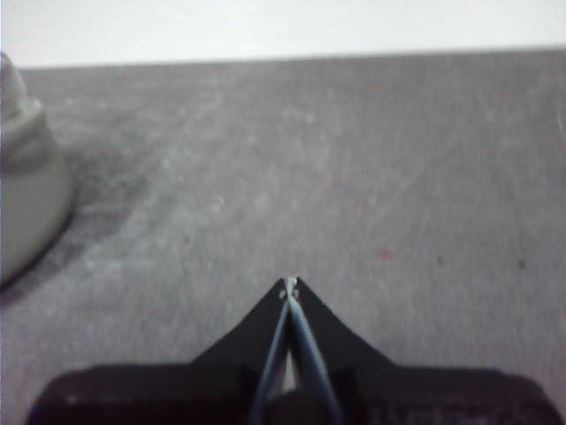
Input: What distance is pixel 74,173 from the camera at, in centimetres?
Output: 43.8 centimetres.
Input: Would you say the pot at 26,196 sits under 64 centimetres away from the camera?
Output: Yes.
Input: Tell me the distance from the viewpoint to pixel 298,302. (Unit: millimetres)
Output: Roughly 109 millimetres.
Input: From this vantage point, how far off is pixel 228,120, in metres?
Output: Roughly 0.517 metres.
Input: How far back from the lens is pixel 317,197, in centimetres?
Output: I'd say 35.8 centimetres.
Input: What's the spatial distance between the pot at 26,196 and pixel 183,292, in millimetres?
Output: Roughly 129 millimetres in a straight line.
